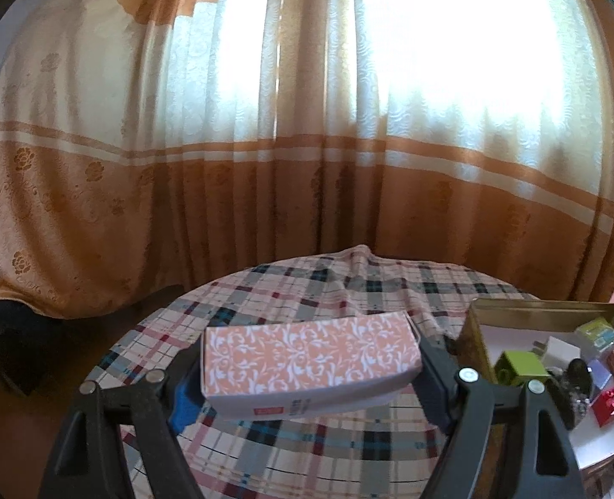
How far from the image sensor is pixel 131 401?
0.186ft

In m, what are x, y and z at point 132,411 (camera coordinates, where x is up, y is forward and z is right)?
(-0.046, 0.051, -0.050)

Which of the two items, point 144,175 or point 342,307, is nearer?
point 342,307

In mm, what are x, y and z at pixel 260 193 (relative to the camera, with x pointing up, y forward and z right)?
(164, 741, -137)

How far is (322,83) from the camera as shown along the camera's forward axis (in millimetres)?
538

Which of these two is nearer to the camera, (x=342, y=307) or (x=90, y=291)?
(x=342, y=307)

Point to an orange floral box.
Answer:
(310, 357)

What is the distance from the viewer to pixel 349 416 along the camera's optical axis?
0.165 meters

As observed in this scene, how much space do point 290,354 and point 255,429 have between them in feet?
0.404

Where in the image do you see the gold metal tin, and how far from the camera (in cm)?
(474,329), 18.5 cm

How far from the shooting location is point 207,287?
1.013 feet

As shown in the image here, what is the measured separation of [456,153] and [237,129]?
2.036ft

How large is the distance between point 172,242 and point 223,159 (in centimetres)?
54.5

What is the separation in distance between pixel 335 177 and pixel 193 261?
79.6cm

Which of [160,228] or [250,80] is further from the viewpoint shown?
[160,228]

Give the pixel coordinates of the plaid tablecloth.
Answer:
[319, 453]

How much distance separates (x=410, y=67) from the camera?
16.80 inches

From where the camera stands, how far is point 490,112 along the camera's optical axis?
15.57 inches

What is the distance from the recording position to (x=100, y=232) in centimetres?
77.4

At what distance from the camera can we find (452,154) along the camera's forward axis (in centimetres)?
45.6
